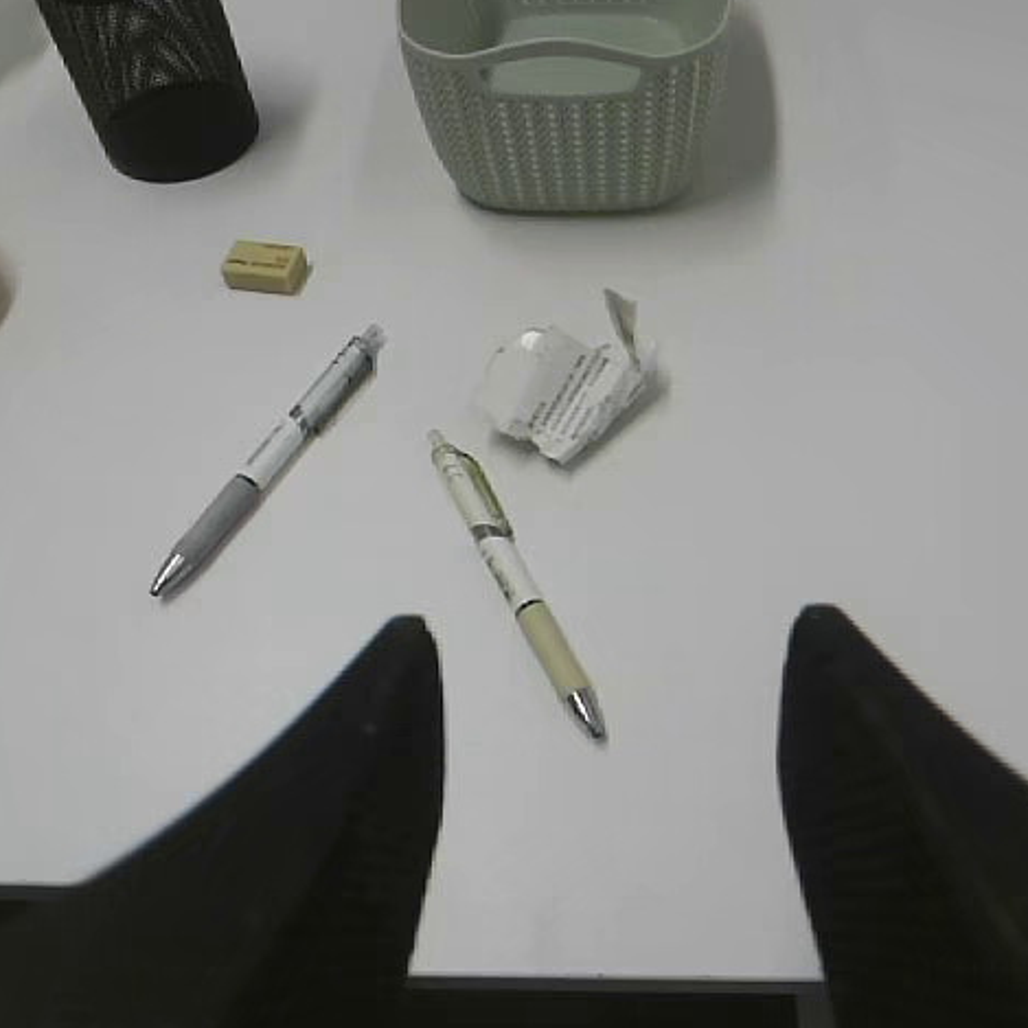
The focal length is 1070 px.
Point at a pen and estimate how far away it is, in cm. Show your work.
Position in the image: (351, 367)
Edge pixels: (155, 595), (380, 334)
Span in the image = sqrt((380 - 155)**2 + (595 - 334)**2) = 345 px
Physical span ~ 14.4 cm
Depth = focal length * physical span / span in the image = 1070 * 14.4 / 345 = 44.7 cm
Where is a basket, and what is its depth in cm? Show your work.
Position in the image: (566, 95)
Edge pixels: (417, 98), (717, 98)
Span in the image = 717 - 417 = 300 px
Physical span ~ 13.3 cm
Depth = focal length * physical span / span in the image = 1070 * 13.3 / 300 = 47.4 cm
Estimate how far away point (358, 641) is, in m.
0.381
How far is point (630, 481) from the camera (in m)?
0.421
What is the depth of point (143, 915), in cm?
6.7
